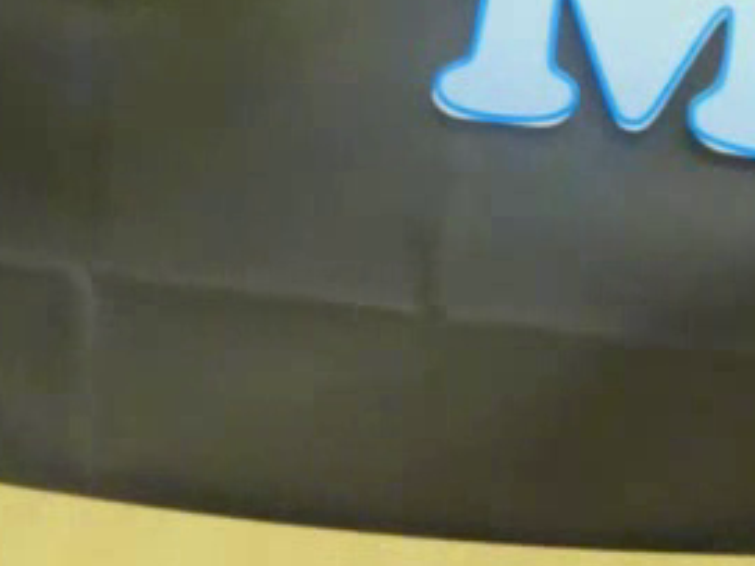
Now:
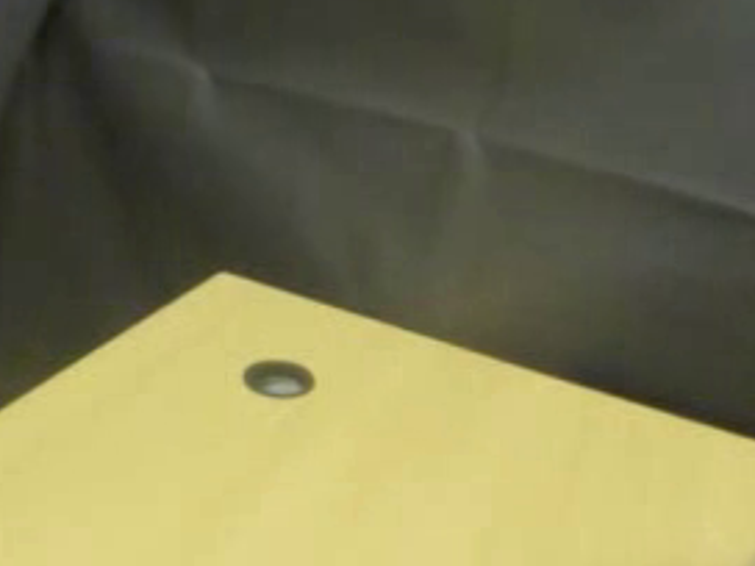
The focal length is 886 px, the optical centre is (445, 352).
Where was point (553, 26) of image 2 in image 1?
[141, 139]
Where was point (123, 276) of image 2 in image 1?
out of view
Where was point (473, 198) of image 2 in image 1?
[91, 338]
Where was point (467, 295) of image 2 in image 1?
[110, 442]
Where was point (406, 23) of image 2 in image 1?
out of view
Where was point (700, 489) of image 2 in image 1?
out of view
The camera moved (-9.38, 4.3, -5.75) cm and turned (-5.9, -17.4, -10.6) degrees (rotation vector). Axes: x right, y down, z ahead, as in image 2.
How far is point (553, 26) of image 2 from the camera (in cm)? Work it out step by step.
In image 1: (141, 139)
Lens distortion: too large to triangulate
Depth ≈ 78.3 cm
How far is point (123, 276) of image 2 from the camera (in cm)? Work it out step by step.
In image 1: out of view, so can't triangulate
Depth ≈ 107.4 cm
